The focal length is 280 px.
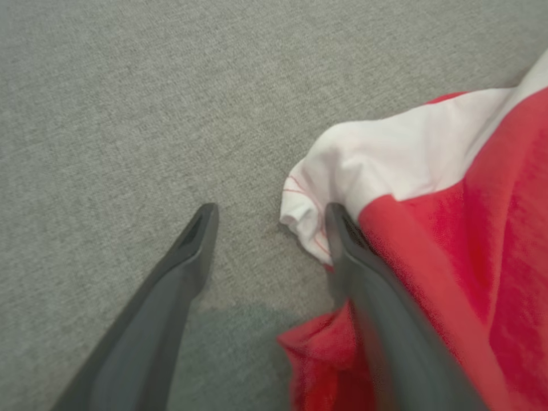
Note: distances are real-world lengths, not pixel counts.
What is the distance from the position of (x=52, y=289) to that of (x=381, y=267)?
10.0cm

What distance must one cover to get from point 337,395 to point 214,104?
0.113m

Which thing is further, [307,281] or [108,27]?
[108,27]

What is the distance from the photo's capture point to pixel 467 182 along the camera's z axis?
0.101 meters

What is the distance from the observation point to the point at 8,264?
8.5 cm

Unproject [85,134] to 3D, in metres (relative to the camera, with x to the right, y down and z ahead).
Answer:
(-0.075, -0.028, 0.106)

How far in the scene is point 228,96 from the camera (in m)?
0.120

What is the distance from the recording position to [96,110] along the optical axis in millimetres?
110

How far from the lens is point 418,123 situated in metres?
0.106

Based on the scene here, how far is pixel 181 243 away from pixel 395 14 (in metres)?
0.174

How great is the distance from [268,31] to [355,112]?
64mm

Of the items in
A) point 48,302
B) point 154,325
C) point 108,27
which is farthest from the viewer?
point 108,27

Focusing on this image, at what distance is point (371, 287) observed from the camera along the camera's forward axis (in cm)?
7.3

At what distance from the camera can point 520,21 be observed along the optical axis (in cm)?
17.2

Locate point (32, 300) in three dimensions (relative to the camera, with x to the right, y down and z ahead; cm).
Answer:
(-7.5, 3.0, 8.2)

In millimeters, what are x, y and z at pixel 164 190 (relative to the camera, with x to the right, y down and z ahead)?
(-40, -5, 100)

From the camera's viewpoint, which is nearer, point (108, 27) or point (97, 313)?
point (97, 313)

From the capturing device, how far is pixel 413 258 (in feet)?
0.248

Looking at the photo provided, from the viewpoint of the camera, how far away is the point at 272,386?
83mm

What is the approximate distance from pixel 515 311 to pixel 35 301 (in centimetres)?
14.5

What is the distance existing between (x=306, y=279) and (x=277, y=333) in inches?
0.76

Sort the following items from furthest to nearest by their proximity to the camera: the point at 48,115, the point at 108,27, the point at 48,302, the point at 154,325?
the point at 108,27 > the point at 48,115 > the point at 48,302 > the point at 154,325
